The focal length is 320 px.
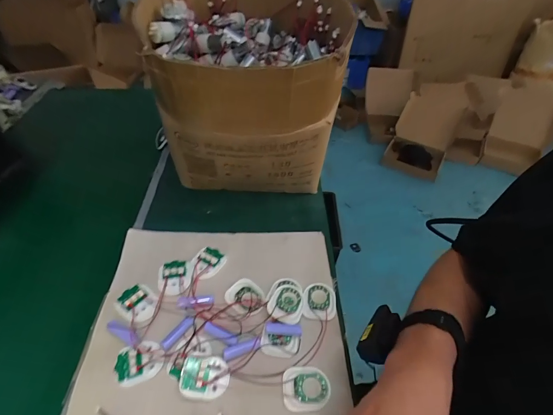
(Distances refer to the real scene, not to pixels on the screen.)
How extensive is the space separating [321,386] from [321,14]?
1.801 feet

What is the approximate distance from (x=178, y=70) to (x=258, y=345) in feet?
1.185

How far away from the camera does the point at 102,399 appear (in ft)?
1.242

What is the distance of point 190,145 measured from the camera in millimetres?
516

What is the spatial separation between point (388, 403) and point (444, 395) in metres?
0.047

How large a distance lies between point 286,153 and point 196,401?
36.2 cm

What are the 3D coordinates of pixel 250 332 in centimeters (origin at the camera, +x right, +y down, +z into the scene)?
(-3.5, 16.8, 43.1)

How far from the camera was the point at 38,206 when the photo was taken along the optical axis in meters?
0.719

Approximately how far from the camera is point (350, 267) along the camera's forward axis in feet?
5.163

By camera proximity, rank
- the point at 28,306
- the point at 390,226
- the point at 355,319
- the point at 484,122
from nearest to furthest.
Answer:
the point at 28,306 → the point at 355,319 → the point at 390,226 → the point at 484,122

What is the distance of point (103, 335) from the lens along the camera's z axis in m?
0.426

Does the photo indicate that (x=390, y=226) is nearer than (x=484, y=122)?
Yes

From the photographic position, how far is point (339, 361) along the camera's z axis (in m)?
0.422

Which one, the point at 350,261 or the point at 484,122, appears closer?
the point at 350,261

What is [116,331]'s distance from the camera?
0.424 metres

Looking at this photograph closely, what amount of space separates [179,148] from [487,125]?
2.494 meters

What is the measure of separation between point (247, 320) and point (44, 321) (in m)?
0.621

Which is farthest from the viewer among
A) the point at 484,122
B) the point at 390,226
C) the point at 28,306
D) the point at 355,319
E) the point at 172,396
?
the point at 484,122

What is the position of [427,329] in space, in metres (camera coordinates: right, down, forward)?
(0.151, 0.122, 0.320)

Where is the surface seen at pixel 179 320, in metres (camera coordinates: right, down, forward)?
(-0.133, 0.155, 0.438)

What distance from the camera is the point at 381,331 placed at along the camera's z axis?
365 millimetres

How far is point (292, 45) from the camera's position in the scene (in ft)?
1.874

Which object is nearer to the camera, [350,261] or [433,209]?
[350,261]
